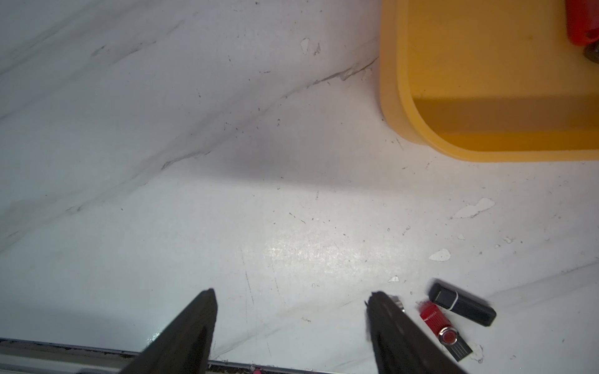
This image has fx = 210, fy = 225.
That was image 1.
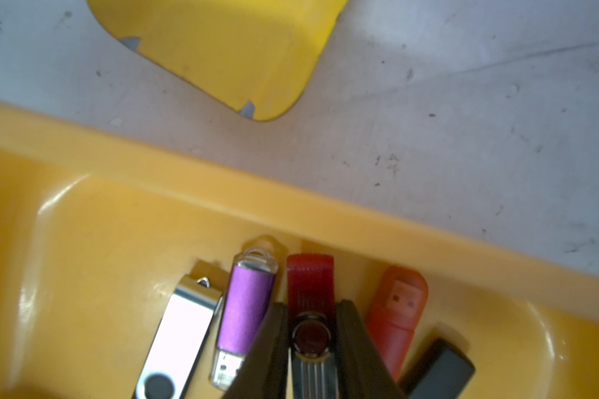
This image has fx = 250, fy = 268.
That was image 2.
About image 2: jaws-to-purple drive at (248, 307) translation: left: 25 mm, then up: 3 mm, then forward: 2 mm
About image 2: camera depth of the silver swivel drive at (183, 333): 98 mm
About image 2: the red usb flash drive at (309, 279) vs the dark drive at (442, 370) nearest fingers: the red usb flash drive
